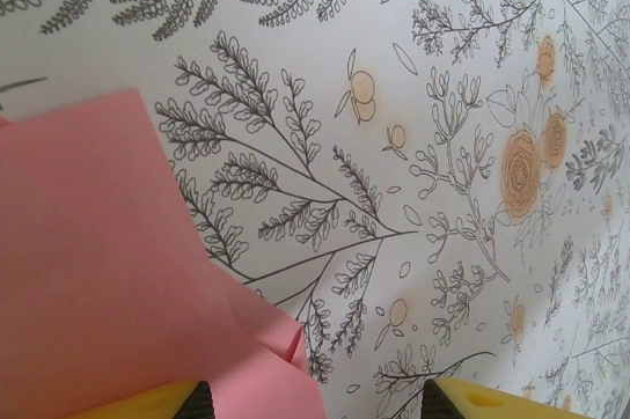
Could you work out how far sideways the hand has to go to line up with the sheet at 418,148? [metres]
Answer: Right 0.033 metres.
How much farther forward along the tool axis is the sheet at 418,148 than the fingertips? [metres]
Answer: 0.072 metres.
